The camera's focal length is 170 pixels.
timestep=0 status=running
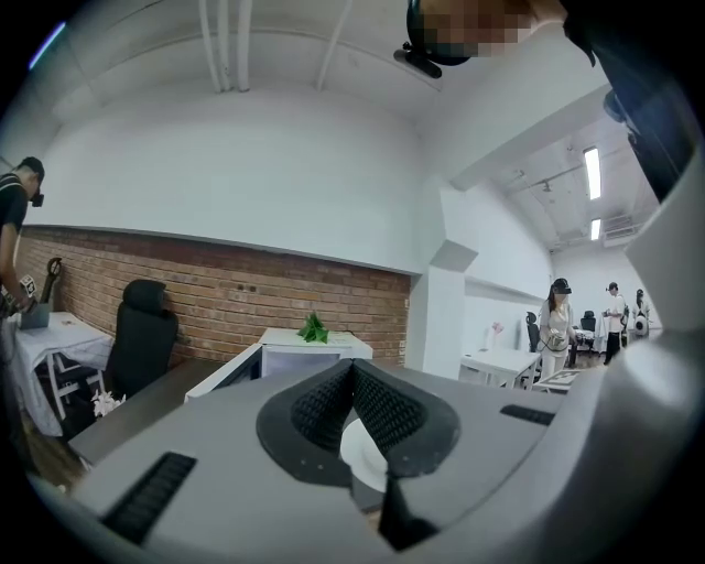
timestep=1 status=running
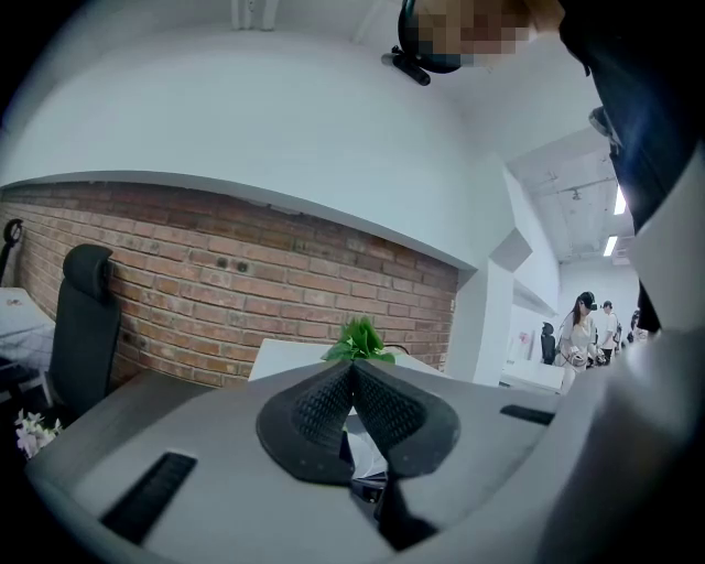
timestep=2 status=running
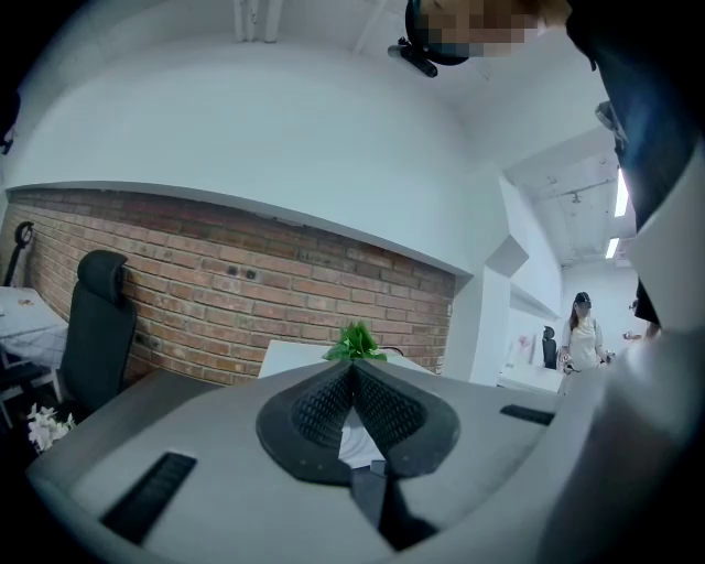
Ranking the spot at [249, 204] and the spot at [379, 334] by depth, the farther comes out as the spot at [379, 334].
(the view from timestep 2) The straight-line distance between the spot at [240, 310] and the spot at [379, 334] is 570 mm.
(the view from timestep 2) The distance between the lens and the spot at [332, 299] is 651 mm.
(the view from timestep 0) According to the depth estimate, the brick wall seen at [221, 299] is 774 mm from the camera.
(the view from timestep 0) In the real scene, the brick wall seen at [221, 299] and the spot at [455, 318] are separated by 1536 mm, point to point.
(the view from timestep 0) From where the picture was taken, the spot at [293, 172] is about 875 mm away.
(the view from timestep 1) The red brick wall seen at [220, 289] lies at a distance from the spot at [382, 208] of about 608 mm.
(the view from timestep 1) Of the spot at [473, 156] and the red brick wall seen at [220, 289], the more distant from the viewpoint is the spot at [473, 156].
